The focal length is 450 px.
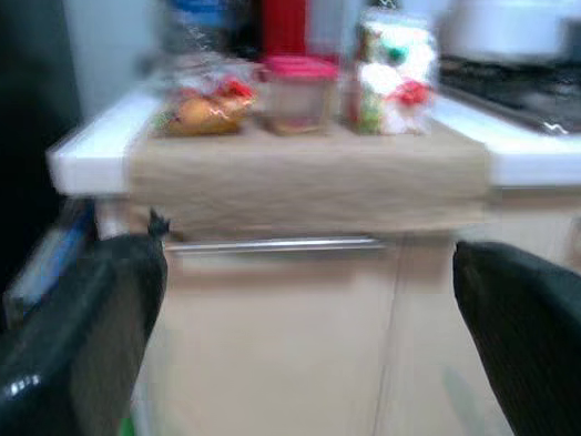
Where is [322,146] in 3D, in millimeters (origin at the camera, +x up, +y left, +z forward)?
(62, -27, 393)

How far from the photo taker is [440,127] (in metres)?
0.452

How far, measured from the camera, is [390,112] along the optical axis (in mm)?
422

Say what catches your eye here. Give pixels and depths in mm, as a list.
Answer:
- pink-lidded tub (296, 95): 398 mm
- tan mat (306, 165): 379 mm
- white carton (390, 72): 412 mm

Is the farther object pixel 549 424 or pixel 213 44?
pixel 213 44

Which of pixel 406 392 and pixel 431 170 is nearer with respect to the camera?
pixel 431 170

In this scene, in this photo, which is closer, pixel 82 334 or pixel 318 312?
pixel 82 334

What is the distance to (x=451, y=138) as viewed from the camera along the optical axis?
415 mm

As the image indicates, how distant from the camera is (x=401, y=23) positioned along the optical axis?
1.344 feet

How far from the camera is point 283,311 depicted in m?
0.470

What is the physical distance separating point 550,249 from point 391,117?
0.219m

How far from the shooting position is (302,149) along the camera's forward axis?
38.8cm

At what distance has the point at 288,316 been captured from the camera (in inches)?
18.66

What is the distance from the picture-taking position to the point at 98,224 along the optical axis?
0.403 meters

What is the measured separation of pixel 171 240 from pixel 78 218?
11.4 cm

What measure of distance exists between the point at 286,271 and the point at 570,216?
288 mm

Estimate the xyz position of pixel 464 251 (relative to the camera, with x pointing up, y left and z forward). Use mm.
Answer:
(-7, -39, 101)

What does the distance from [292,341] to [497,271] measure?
424 mm
